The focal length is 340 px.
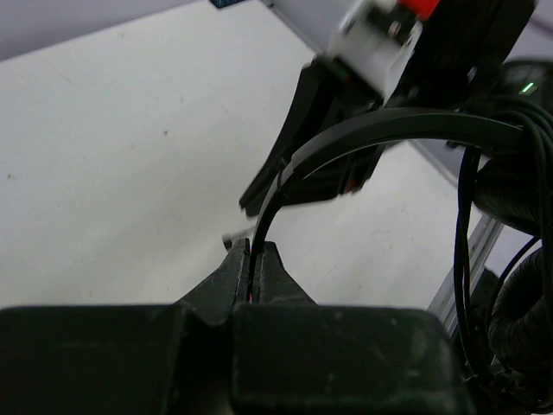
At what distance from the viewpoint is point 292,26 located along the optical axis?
764 mm

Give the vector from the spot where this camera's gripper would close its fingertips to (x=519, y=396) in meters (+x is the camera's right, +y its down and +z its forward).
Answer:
(0.117, 0.066, 0.001)

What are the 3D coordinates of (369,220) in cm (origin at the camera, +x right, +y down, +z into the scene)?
(17.4, 1.6, 59.2)

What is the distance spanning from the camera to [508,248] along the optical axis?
677 mm

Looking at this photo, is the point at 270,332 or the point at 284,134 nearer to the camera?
the point at 270,332

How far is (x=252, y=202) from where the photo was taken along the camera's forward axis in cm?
28.1

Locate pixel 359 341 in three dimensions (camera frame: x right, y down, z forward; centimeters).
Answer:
(0.9, 1.3, 3.2)

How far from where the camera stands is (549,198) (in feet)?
0.36

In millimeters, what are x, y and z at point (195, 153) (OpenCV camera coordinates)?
(-117, -90, 533)

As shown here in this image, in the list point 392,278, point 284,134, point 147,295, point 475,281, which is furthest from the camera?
point 475,281

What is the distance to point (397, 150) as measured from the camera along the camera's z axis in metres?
0.70

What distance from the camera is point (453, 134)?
106 millimetres

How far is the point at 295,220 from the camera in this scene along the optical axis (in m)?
0.54

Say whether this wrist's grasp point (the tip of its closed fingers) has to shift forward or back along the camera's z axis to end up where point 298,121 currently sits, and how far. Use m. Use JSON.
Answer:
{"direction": "forward", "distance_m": 0.099}

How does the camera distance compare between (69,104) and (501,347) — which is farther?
(69,104)

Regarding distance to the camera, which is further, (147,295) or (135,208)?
(135,208)

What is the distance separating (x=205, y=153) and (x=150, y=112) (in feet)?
0.35

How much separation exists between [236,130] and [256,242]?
1.564 ft

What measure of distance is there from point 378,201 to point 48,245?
1.685 feet

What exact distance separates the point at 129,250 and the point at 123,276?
34 millimetres

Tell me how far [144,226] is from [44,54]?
324mm

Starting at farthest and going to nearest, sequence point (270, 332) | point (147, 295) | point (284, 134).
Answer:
point (147, 295) → point (284, 134) → point (270, 332)

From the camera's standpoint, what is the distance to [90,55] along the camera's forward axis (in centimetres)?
54.5

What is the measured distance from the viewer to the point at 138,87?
1.805ft

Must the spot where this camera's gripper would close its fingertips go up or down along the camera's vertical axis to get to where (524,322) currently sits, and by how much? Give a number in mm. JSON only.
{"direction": "down", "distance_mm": 30}

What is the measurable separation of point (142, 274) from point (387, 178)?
470 mm

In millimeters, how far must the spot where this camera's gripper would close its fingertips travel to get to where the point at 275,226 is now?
376
